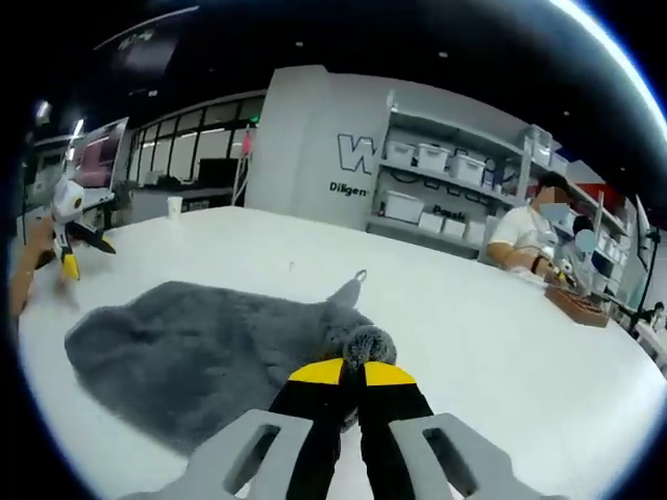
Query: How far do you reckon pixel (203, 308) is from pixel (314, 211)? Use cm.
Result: Around 252.0 centimeters.
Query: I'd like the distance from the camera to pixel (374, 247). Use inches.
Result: Approximately 30.9 inches.
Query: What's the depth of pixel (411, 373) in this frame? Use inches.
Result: The camera is 9.3 inches from pixel (411, 373).
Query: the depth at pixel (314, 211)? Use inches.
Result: 105.1 inches, roughly.
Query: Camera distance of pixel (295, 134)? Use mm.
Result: Looks like 2327 millimeters.
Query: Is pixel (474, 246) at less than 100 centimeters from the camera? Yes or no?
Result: No.
